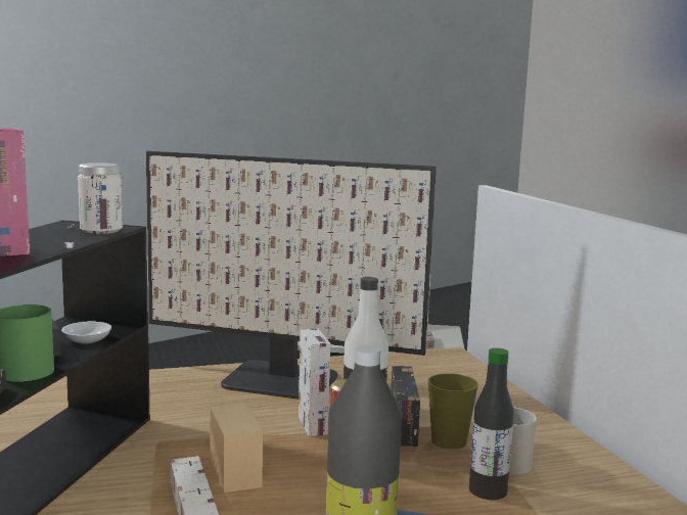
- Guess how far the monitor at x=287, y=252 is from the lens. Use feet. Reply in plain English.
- The depth is 5.2 ft.
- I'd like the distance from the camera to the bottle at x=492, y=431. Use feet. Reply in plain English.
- Around 3.8 ft.
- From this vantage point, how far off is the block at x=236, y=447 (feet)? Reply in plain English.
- 3.9 ft from the camera.
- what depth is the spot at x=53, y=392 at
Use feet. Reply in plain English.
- Roughly 5.1 ft from the viewpoint.
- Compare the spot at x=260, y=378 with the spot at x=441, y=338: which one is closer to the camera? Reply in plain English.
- The closer one is the spot at x=260, y=378.
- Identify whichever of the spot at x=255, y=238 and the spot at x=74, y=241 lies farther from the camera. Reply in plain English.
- The spot at x=255, y=238 is deeper.
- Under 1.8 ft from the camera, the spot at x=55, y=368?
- no
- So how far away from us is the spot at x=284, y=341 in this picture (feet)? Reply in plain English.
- 5.4 ft from the camera.
